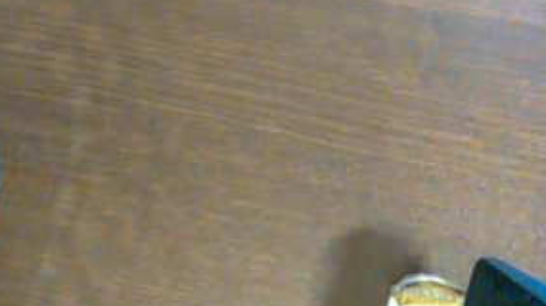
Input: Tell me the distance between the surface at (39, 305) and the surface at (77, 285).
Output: About 0.025 meters.
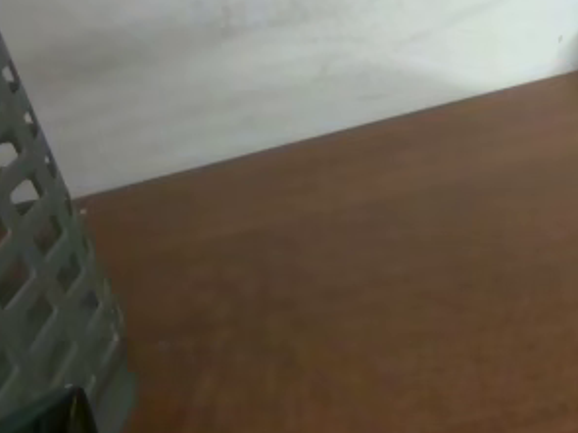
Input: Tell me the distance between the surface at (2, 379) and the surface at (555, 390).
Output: About 0.243 meters.
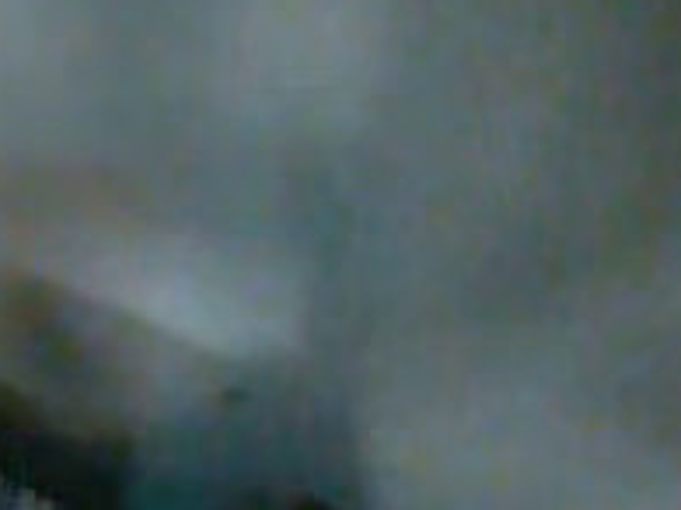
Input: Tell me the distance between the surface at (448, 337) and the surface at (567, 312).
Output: About 0.009 meters.
